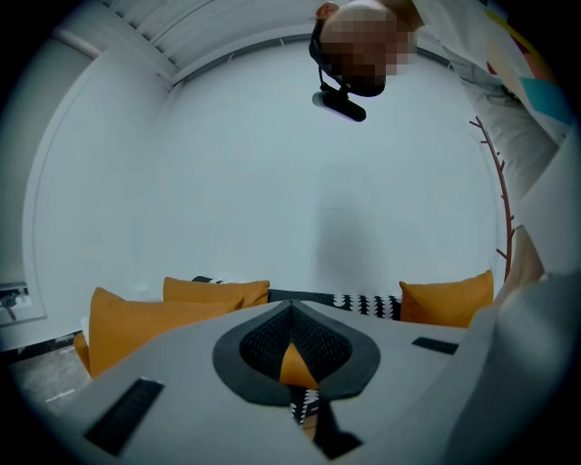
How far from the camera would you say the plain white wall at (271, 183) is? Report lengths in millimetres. 626 mm
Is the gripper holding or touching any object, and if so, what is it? The gripper does not appear to be holding anything.
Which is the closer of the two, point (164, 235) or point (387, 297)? point (387, 297)
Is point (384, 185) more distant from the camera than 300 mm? yep
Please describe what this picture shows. A wide-angle view from a gripper-mounted camera shows orange cushions and black-and-white patterned fabric before a white wall, with a person whose face is pixelated wearing a headset at the top.
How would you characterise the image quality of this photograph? Somewhat soft, with fisheye distortion and dark corners.
